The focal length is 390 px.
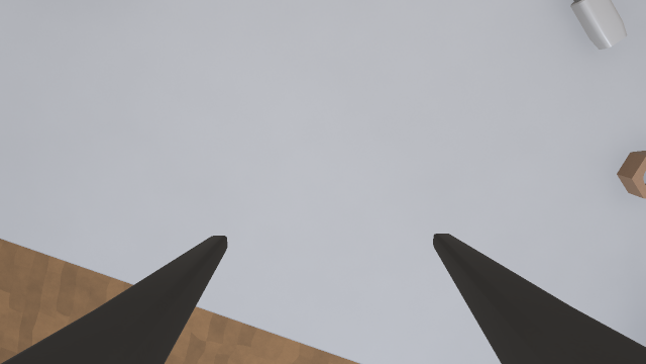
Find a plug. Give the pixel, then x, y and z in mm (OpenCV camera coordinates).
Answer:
(600,21), at (111, -64, 159)

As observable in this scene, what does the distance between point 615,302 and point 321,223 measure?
0.151 meters

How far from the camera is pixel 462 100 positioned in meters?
0.178

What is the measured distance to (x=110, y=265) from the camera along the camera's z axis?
0.207 metres

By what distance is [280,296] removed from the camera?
0.205 meters

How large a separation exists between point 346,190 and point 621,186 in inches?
5.01

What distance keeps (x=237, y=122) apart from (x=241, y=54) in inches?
1.21

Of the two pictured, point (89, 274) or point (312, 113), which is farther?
point (89, 274)

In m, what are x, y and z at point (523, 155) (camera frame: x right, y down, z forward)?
(0.093, -0.012, 0.182)

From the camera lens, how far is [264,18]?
175mm

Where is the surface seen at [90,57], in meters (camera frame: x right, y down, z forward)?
(-0.108, -0.058, 0.183)

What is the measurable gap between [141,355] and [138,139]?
0.130 metres

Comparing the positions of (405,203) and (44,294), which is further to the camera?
(44,294)

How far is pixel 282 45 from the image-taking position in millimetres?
177

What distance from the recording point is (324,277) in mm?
202

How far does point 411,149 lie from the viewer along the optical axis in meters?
0.184

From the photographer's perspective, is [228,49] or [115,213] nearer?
[228,49]

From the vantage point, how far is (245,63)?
0.590 ft
